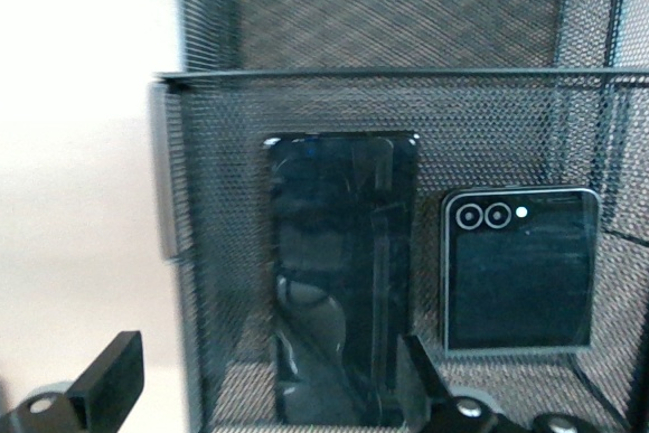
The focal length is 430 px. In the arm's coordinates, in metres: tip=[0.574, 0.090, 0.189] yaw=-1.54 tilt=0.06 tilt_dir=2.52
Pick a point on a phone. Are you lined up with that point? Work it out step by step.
Phone: pixel (517, 244)
Where the gripper would land: (284, 286)
Offset right in the picture ~ 0.112 m
Offset up in the picture ~ 0.025 m
Picture right, in the arm's axes = (cos(yaw), sin(yaw)) = (cos(-1.54), sin(-1.54)) = (0.031, -1.000)
Picture up, in the arm's axes = (-sin(yaw), cos(yaw)) = (1.000, 0.031)
Move = offset right * picture right + offset up * picture up = 0.112 * (0.031, -1.000) + 0.025 * (1.000, 0.031) = (0.028, -0.111) m
New position = tip + move = (0.574, 0.090) + (0.028, -0.111) = (0.602, -0.021) m
Length of the move = sqrt(0.028**2 + (-0.111)**2) = 0.114 m
Lined up (within 0.02 m)? 0.114 >= 0.02, so no
